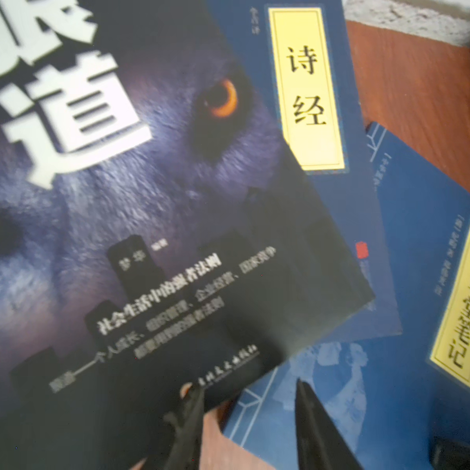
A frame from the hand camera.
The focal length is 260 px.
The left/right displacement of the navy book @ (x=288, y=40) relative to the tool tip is 18 millimetres to the right.
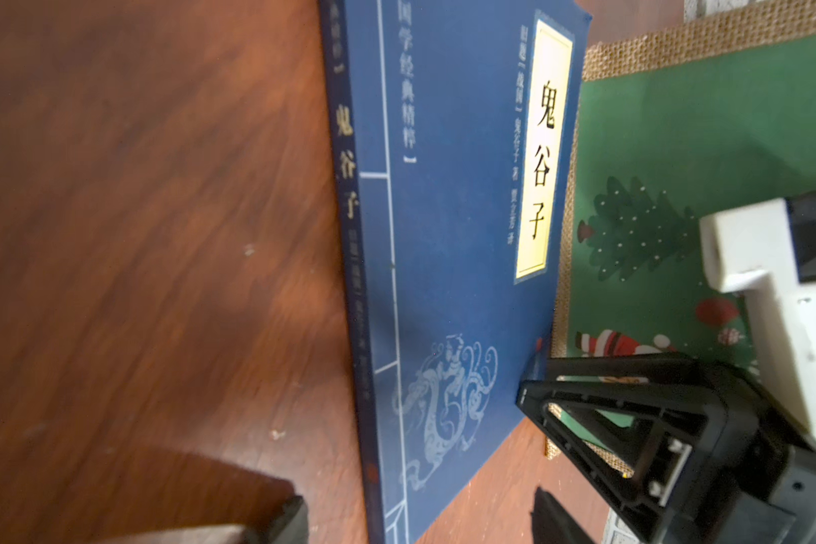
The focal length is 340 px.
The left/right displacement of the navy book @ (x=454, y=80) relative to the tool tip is 9 millimetres to the right.
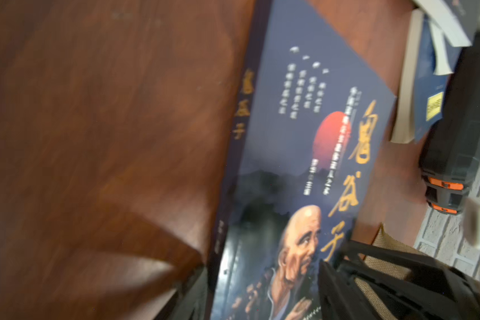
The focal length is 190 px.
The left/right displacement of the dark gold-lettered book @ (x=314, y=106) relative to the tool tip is 27 millimetres to the right.
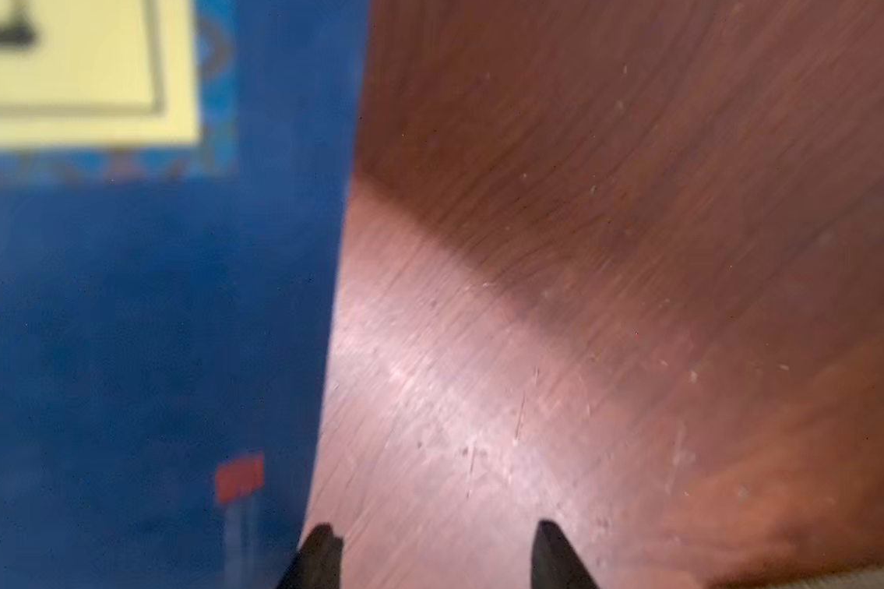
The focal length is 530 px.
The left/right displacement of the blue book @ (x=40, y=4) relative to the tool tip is 35 millimetres to the left.
